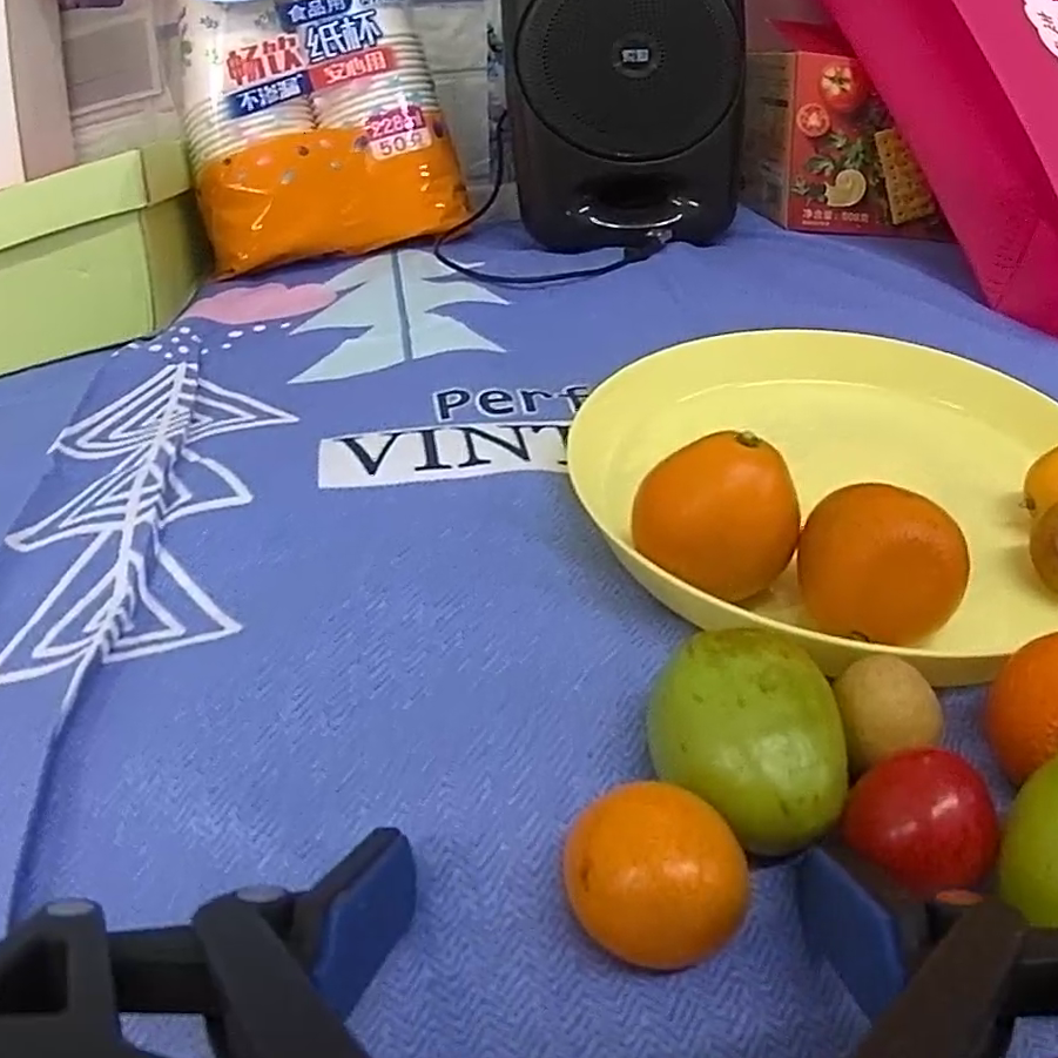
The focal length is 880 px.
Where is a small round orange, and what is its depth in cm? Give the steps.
Location: (655, 876)
Endpoints: (605, 793), (704, 958)
Span in pixels = √((704 − 605)² + (958 − 793)²) = 192 px
Actual span ≈ 3.3 cm
Distance from the camera = focal length × actual span ÷ span in pixels = 880 × 3.3 ÷ 192 = 15.1 cm
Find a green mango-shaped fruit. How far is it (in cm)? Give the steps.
Location: (740, 712)
Endpoints: (669, 664), (842, 804)
Span in pixels = √((842 − 669)² + (804 − 664)²) = 223 px
Actual span ≈ 4.3 cm
Distance from the camera = focal length × actual span ÷ span in pixels = 880 × 4.3 ÷ 223 = 17.0 cm
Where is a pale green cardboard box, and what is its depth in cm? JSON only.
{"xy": [35, 273], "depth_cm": 32.6}
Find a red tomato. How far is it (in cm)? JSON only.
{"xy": [923, 813], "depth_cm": 14.5}
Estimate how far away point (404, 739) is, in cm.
18.6
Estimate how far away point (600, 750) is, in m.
0.185
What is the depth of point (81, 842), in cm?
15.9
